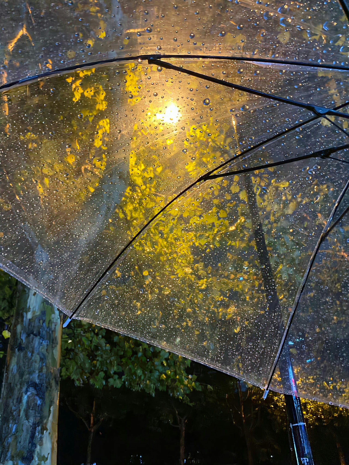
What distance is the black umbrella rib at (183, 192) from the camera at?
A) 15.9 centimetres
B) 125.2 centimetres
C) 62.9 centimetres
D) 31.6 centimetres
C) 62.9 centimetres
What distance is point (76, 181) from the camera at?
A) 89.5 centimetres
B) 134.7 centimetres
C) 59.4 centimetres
C) 59.4 centimetres
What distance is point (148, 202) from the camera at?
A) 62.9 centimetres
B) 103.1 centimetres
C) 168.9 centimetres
A) 62.9 centimetres
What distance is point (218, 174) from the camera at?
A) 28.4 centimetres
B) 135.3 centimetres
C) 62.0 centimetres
C) 62.0 centimetres
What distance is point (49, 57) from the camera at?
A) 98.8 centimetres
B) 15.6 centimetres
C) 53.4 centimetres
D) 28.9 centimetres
C) 53.4 centimetres
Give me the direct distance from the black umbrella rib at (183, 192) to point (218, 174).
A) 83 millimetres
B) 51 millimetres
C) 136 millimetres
B) 51 millimetres
